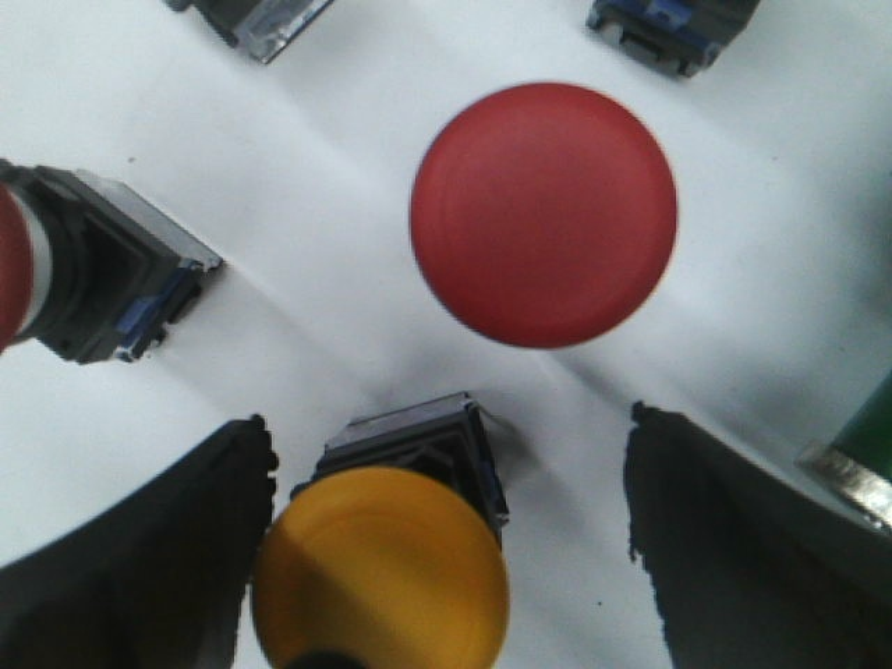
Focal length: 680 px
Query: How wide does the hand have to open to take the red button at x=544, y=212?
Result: approx. 1.5 in
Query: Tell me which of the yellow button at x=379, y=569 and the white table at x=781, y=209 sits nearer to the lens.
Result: the yellow button
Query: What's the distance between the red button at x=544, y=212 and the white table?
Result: approx. 3.9 in
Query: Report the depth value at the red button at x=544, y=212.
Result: approx. 3.8 in
